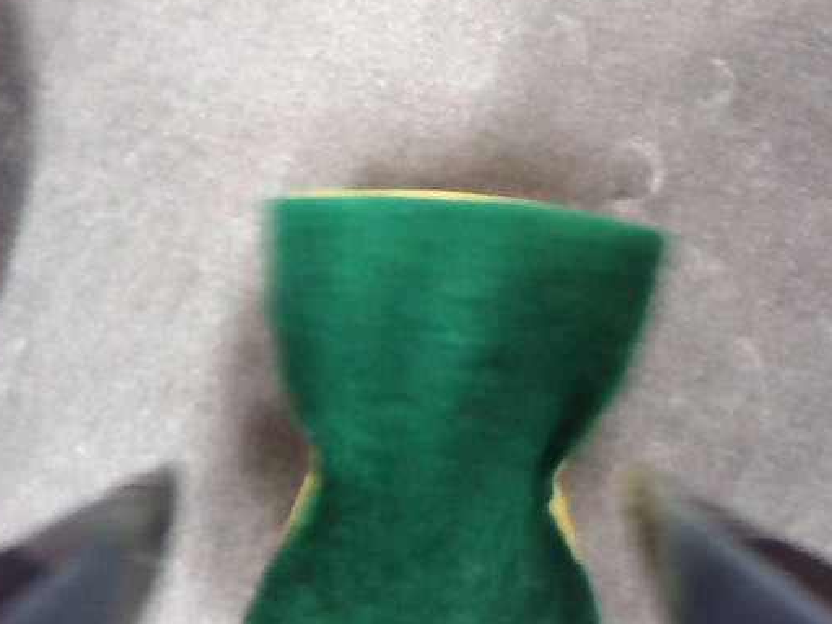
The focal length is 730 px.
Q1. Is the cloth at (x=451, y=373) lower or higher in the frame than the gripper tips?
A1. higher

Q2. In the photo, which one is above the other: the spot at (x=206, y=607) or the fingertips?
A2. the fingertips

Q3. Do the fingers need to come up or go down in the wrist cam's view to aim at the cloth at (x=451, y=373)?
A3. up

